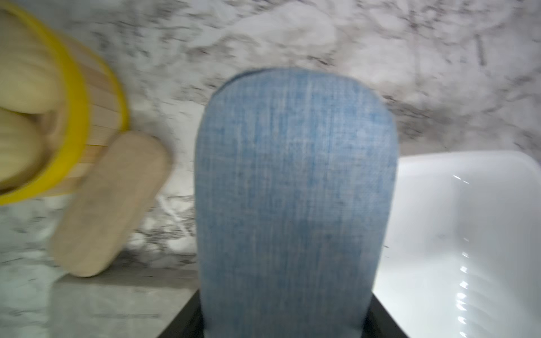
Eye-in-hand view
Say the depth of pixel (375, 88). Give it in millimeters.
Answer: I'd say 241 millimeters.
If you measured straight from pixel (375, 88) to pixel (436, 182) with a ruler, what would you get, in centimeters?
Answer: I get 14.3 centimeters.
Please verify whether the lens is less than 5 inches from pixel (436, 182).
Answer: no
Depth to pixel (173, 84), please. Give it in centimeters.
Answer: The depth is 21.7 centimeters.
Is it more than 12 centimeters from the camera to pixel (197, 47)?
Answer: yes
